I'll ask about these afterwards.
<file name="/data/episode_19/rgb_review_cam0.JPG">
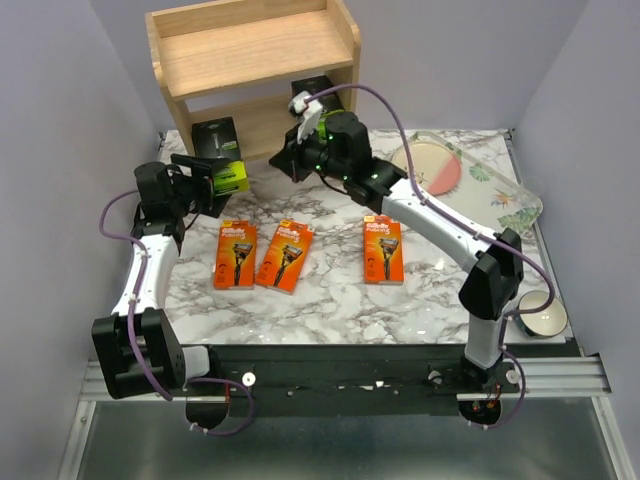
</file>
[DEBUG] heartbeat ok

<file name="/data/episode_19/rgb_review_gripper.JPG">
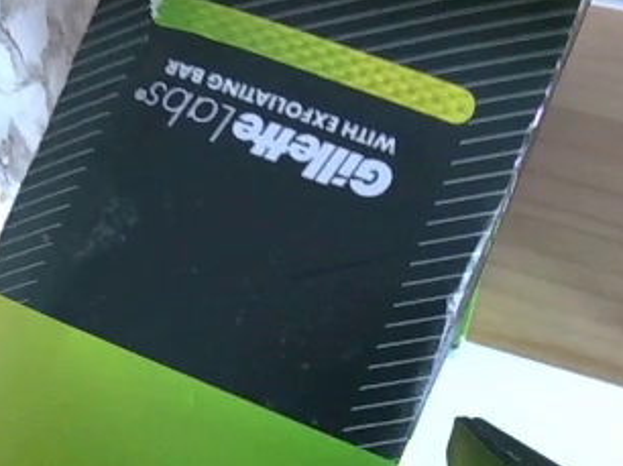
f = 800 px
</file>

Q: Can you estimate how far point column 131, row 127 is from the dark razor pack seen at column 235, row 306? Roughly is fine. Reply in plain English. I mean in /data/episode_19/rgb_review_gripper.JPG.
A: Just about 25 millimeters.
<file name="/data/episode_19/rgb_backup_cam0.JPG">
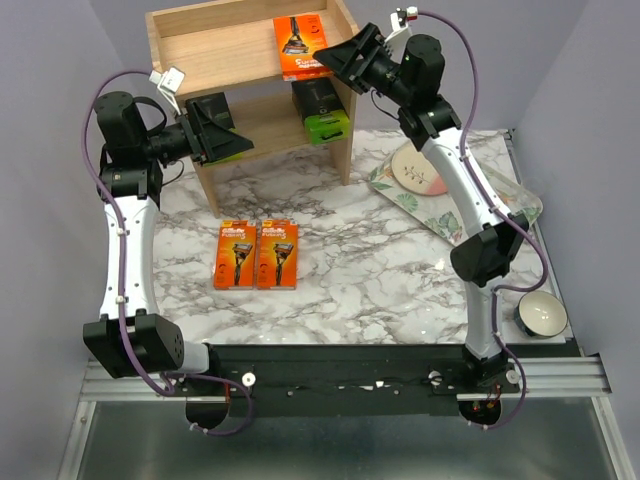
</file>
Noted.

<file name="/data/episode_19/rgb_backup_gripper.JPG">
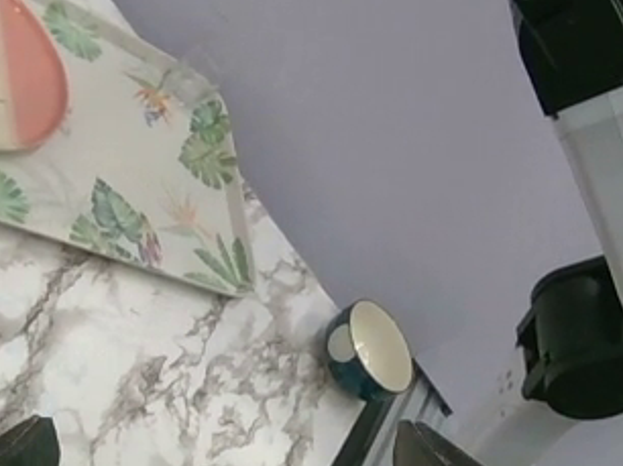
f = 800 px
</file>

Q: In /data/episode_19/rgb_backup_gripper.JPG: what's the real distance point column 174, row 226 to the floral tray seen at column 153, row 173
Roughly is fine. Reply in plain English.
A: Best guess: 63 millimeters.
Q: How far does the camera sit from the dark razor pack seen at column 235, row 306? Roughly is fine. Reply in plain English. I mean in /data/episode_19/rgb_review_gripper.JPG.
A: About 91 millimeters from the camera.
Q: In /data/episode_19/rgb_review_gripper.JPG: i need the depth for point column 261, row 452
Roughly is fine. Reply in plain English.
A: 88 millimeters from the camera.
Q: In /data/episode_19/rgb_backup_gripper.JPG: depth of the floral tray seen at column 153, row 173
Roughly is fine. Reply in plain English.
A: Close to 835 millimeters.
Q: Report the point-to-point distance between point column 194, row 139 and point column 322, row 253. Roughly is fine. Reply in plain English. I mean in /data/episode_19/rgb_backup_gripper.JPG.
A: approx 225 millimeters
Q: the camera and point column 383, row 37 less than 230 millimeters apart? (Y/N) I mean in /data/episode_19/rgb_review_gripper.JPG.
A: Y
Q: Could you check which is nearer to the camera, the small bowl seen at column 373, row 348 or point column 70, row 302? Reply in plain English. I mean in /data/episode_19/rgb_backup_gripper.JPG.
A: Point column 70, row 302 is nearer the lens.
